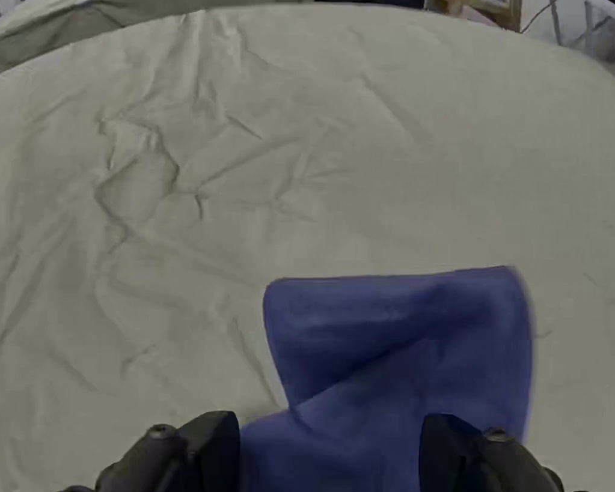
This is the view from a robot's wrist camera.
Distance of pixel column 606, row 289 from the lens?
Answer: approximately 6.5 in
Distance of pixel column 344, row 211 from the lens?
Answer: approximately 7.4 in
Distance of pixel column 193, row 277 from the lens?
Answer: approximately 6.2 in
Distance of pixel column 362, row 234 from the lens?
Answer: approximately 7.0 in
